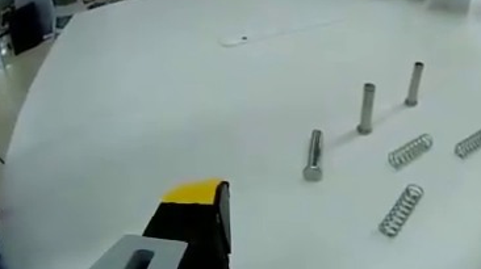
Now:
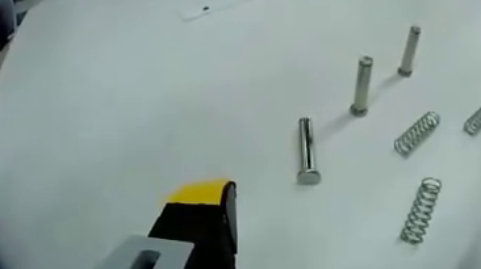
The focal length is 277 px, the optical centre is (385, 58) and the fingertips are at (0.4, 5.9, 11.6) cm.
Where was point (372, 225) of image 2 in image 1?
[363, 222]
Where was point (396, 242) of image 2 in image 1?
[375, 234]
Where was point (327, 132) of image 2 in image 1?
[335, 144]
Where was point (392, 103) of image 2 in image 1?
[394, 125]
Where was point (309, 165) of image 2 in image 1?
[314, 166]
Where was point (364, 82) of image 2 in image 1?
[369, 105]
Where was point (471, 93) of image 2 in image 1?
[467, 122]
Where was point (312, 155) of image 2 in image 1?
[319, 160]
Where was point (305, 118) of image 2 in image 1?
[318, 130]
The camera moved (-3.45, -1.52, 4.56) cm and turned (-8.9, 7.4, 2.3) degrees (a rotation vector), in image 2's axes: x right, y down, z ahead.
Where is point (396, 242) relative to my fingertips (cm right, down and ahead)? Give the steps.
Match in image 1: (375, 234)
Lens distortion: large, but it mostly cancels out here
With the camera's turn undone = (375, 234) rotated by (8.9, -7.4, -2.3) degrees = (347, 181)
Parallax in y = 181 − 242 = -61 px
Pixels from centre = 181 − 58 = 123 px
Depth = (focal length × move down − pixels from centre × move ahead) ÷ parallax = (277 × (-1.52) − 123 × 4.56) ÷ (-61) = (-421.04 − 560.88) ÷ (-61) = -981.92 ÷ (-61) = 16.1 cm
Right of the camera ≈ 0.7 cm
Down from the camera ≈ 12.7 cm
Offset = (right, down, depth) − fingertips = (0.7, 12.7, 16.1) − (0.4, 5.9, 11.6) = (0.3, 6.8, 4.5) cm
Between the fingers? no
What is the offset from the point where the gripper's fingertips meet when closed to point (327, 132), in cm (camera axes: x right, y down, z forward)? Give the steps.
Match in image 1: (335, 144)
Lens distortion: too large to triangulate
Estimated depth ≈ 22.7 cm
Right of the camera ≈ -5.0 cm
Down from the camera ≈ 6.3 cm
Offset = (right, down, depth) − fingertips = (-5.0, 6.3, 22.7) − (0.4, 5.9, 11.6) = (-5.4, 0.4, 11.1) cm
Between the fingers? no
